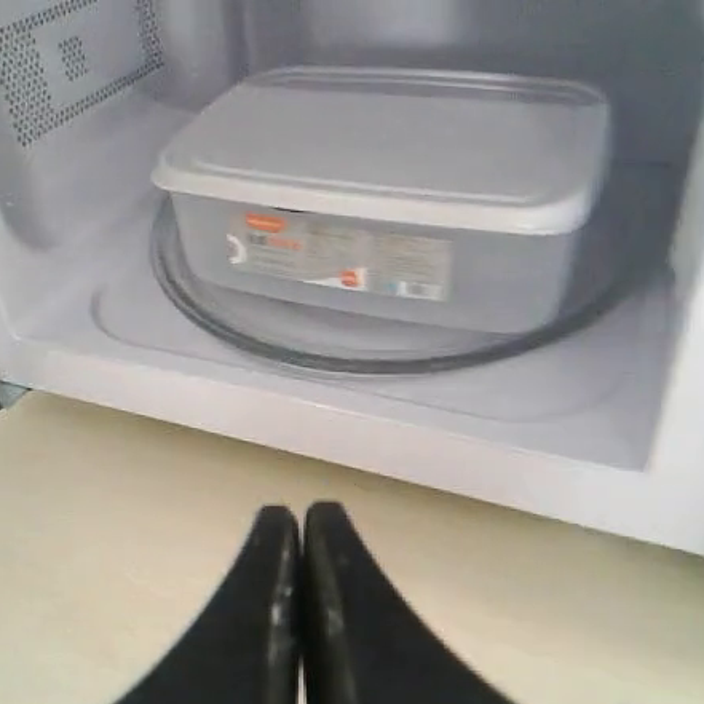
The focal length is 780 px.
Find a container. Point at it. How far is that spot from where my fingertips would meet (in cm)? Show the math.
Where the fingertips would meet: pixel (297, 557), depth ≈ 12.0 cm
Container: pixel (407, 195), depth ≈ 29.8 cm
Ahead = object depth − fingertip depth = 29.8 − 12.0 = 17.8 cm
Right of the fingertips ≈ 4.1 cm
Down from the fingertips ≈ -9.0 cm
Total distance = √(ahead² + right² + down²) = √(17.8² + 4.1² + (-9.0)²) = 20.4 cm
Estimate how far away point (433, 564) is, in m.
0.318
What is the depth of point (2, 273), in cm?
35.5
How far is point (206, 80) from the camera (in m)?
0.525
